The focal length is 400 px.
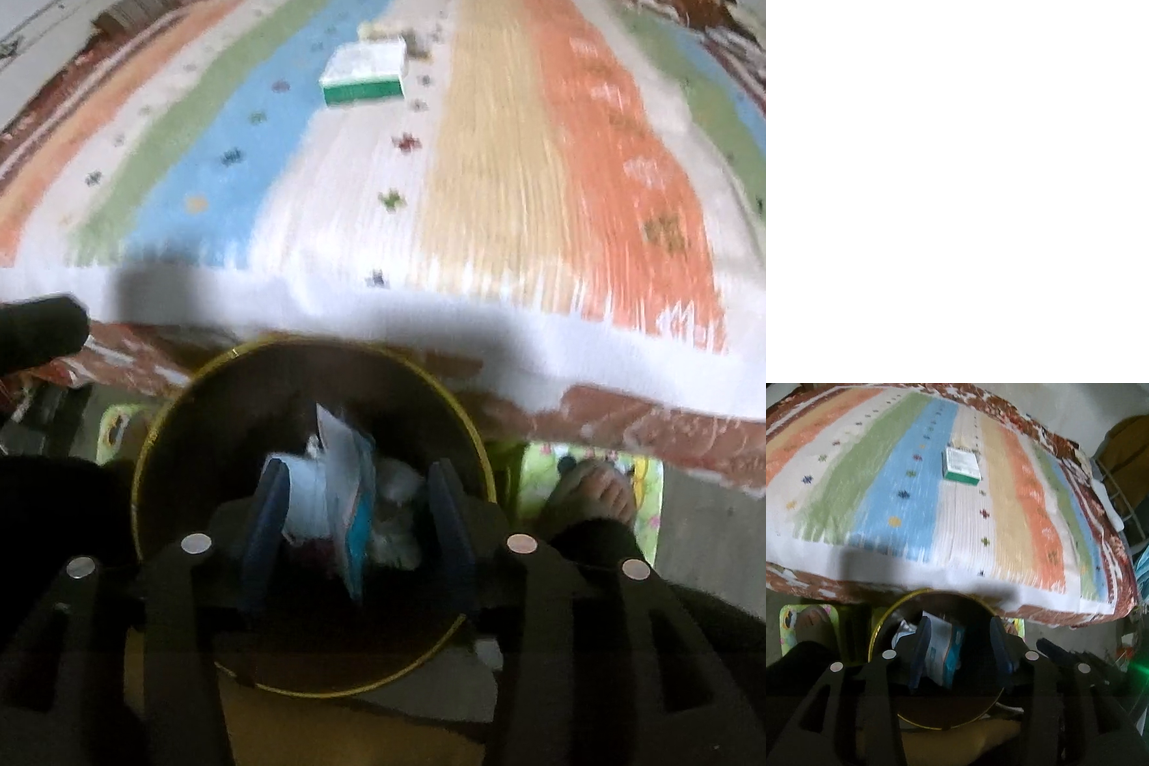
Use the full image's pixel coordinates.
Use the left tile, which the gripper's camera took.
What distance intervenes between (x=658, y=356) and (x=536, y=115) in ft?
0.710

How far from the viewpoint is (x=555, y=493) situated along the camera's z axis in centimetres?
44.9

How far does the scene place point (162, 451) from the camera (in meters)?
0.262

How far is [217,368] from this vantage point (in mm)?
270

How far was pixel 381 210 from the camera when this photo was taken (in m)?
0.228

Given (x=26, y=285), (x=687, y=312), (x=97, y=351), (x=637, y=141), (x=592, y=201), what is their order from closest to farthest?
(x=687, y=312), (x=592, y=201), (x=637, y=141), (x=26, y=285), (x=97, y=351)

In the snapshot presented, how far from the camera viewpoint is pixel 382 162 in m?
0.242

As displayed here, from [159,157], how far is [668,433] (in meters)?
0.494

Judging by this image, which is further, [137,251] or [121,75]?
[121,75]

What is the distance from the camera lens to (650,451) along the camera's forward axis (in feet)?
0.917

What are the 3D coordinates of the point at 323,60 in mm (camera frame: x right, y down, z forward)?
(-59, -352, 329)

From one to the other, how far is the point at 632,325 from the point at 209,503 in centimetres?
35.4

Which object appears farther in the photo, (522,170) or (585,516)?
(585,516)

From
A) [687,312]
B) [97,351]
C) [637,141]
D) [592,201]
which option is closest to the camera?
[687,312]

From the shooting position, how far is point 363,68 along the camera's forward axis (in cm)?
26.6

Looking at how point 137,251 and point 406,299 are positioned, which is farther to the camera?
point 137,251

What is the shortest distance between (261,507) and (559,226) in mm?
225

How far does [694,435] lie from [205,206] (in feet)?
1.322

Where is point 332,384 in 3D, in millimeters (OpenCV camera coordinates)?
(-40, 2, 314)

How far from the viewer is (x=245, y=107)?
30.4 cm

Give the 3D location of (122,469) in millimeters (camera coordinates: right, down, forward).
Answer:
(-301, 104, 388)

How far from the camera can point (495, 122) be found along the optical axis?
256 mm

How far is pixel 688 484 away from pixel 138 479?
92.1cm
